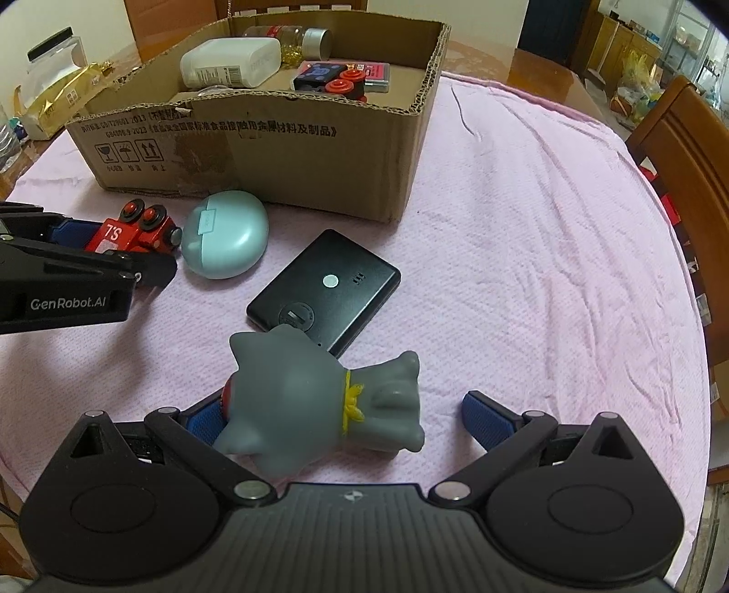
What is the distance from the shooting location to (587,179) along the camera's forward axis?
0.740ft

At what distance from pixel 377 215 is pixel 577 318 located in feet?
0.431

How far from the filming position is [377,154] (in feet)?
0.482

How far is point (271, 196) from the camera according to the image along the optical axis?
191 millimetres

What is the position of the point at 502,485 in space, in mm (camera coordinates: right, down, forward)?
(29, 33, 55)

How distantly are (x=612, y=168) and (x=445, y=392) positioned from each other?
0.293 metres

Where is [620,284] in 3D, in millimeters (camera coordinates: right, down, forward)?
(181, -19, 177)

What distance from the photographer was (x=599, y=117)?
0.306 metres

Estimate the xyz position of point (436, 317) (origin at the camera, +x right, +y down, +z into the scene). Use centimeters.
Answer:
(4.2, 0.2, 17.0)

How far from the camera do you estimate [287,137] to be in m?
0.149

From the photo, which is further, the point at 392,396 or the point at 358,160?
the point at 358,160

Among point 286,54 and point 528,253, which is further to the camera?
point 286,54

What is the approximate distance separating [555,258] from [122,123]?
0.287 metres

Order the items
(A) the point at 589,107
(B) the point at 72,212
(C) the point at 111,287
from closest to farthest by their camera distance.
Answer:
(C) the point at 111,287 < (B) the point at 72,212 < (A) the point at 589,107

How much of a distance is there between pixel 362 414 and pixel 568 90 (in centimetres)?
52.8

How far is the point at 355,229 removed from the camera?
19.4cm

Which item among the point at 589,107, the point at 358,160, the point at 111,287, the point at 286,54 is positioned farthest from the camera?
the point at 589,107

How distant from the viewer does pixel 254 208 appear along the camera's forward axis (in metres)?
0.179

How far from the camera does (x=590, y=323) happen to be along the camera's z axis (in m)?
0.165

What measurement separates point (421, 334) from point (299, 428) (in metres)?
0.087

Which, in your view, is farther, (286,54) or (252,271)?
(286,54)

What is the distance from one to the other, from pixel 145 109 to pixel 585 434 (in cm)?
24.3

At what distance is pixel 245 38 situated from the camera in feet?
0.792
